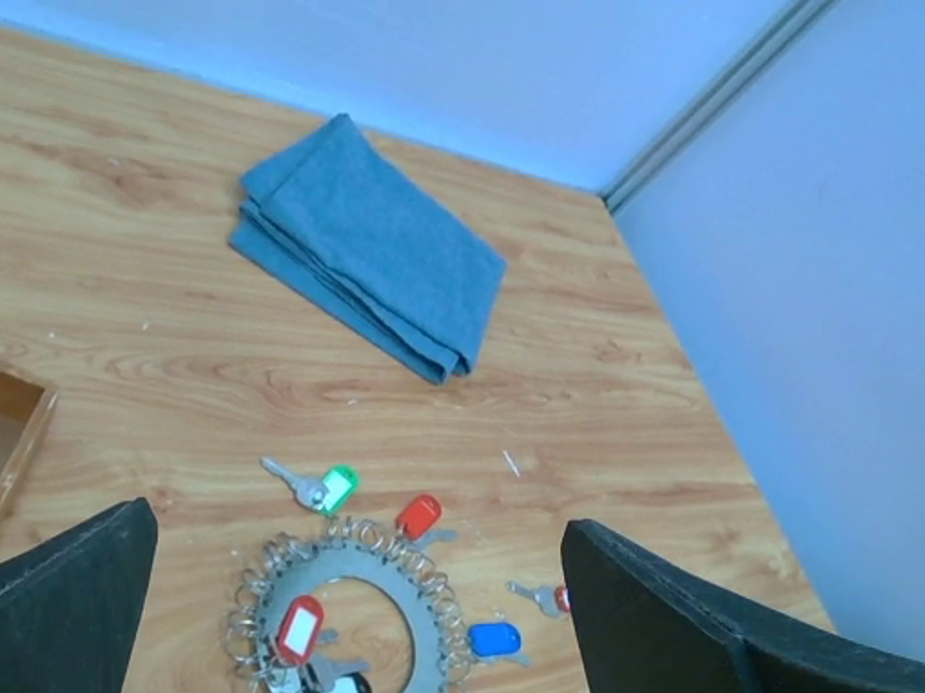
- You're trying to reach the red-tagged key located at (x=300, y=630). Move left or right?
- left
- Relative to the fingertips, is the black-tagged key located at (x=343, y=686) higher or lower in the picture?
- lower
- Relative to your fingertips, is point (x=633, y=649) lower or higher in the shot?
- lower
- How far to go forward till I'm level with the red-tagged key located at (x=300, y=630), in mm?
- 106 mm
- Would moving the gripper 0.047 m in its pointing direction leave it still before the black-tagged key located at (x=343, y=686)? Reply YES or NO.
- YES
